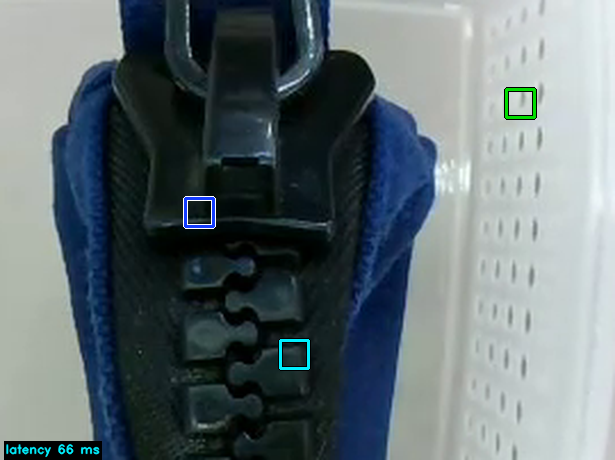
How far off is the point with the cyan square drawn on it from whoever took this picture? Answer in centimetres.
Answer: 9.1 cm
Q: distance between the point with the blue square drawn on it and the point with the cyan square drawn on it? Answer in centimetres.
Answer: 1.9 cm
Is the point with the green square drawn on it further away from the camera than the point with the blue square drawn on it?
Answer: yes
